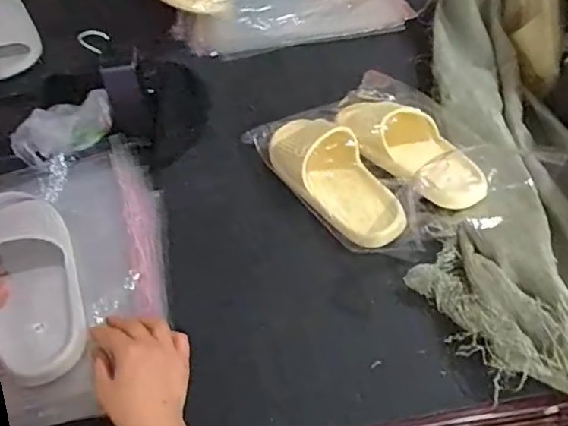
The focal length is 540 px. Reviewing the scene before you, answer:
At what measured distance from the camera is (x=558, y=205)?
0.627 m

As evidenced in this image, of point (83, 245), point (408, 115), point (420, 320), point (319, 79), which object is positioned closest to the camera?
point (420, 320)

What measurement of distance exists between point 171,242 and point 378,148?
294 mm

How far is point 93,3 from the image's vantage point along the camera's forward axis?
42.60 inches

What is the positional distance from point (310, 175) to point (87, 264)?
0.291 meters

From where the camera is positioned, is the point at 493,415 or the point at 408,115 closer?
the point at 493,415

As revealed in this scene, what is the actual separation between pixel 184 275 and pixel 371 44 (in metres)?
0.557

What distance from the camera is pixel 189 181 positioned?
75.1 cm

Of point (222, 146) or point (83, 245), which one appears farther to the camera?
point (222, 146)

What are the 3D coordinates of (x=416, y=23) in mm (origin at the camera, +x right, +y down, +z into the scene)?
(240, -343, 976)

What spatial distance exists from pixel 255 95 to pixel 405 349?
569 millimetres

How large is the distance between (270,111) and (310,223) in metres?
0.355

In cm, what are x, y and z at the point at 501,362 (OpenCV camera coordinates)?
(20.8, 14.3, 51.5)

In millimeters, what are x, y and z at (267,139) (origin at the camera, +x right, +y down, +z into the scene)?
(-24, -107, 783)

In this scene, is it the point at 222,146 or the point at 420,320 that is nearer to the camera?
the point at 420,320

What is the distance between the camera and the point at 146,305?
0.627 metres

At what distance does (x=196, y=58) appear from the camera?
951 mm

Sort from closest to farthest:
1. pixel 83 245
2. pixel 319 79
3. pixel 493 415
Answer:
pixel 493 415 < pixel 83 245 < pixel 319 79

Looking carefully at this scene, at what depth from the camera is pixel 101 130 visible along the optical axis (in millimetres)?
771

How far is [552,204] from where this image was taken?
630 millimetres

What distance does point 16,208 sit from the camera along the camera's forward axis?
66.7 centimetres

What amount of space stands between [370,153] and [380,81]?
0.491 ft

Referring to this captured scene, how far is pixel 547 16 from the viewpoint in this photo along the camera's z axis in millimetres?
822
